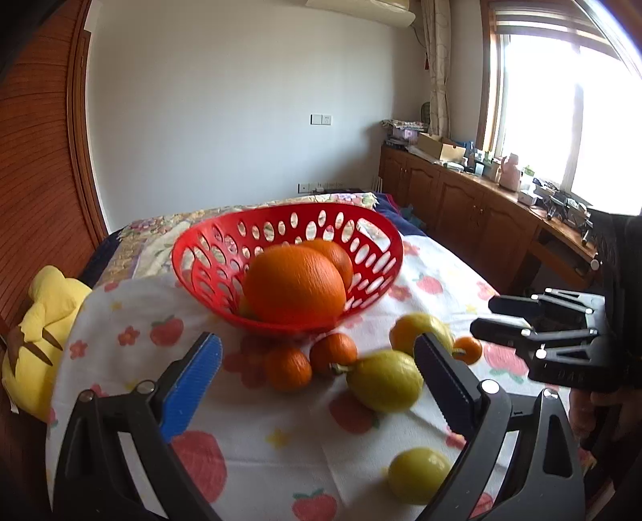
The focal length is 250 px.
<question>How much distance separates the camera from the surface at column 352, row 395?
A. 21.5 cm
B. 80.5 cm
C. 33.4 cm
D. 51.8 cm</question>
<answer>A. 21.5 cm</answer>
<question>How much distance separates the camera from the surface at column 173, row 207?
A. 177.2 cm
B. 100.3 cm</question>
<answer>A. 177.2 cm</answer>
<question>How much distance separates the camera from the surface at column 460, row 273?
A. 61.9 cm
B. 38.9 cm</question>
<answer>B. 38.9 cm</answer>
